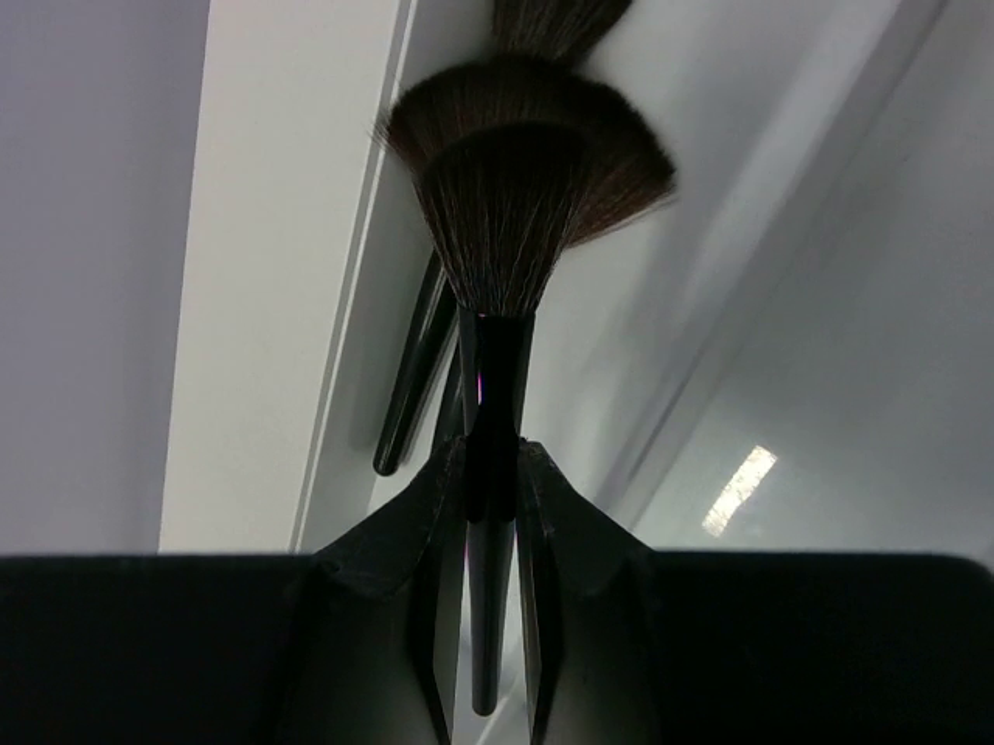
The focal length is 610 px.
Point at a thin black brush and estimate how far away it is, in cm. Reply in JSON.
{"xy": [561, 31], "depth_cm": 15.6}
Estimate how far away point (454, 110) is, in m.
0.160
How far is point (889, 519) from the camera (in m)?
0.142
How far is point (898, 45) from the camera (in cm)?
12.1
